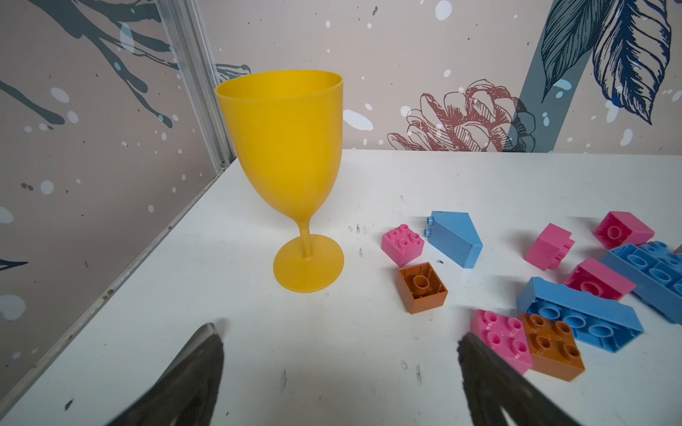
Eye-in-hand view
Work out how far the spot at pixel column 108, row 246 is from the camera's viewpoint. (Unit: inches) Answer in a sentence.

Looking through the camera, the spot at pixel column 108, row 246 is about 11.6 inches away.

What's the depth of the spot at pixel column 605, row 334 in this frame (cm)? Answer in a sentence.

In camera coordinates, the spot at pixel column 605, row 334 has a depth of 18.0 centimetres.

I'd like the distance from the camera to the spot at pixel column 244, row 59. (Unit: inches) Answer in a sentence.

The distance from the camera to the spot at pixel column 244, row 59 is 16.5 inches.

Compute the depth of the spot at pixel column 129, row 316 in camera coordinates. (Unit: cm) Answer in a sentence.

The spot at pixel column 129, row 316 sits 21.3 centimetres from the camera.

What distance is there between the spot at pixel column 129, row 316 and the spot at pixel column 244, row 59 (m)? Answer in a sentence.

The real-world distance between the spot at pixel column 129, row 316 and the spot at pixel column 244, row 59 is approximately 0.392 metres.

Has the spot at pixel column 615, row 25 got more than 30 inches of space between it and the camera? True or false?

False.

